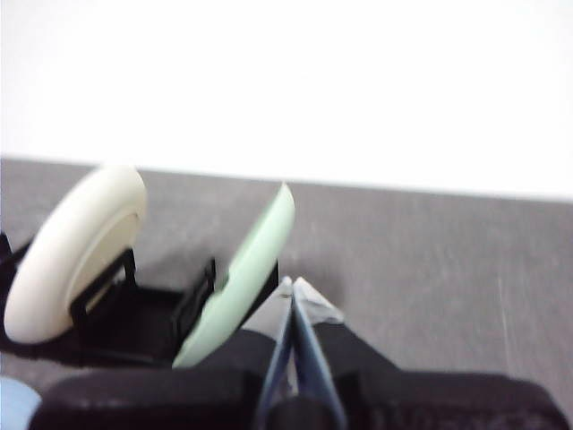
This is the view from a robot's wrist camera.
If you measured from the camera, would pixel [164, 127] or pixel [35, 231] be closer?
pixel [35, 231]
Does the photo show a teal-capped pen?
No
Tell me the distance from the viewpoint to the pale green plate. Give it in millimeters. Digits only.
301
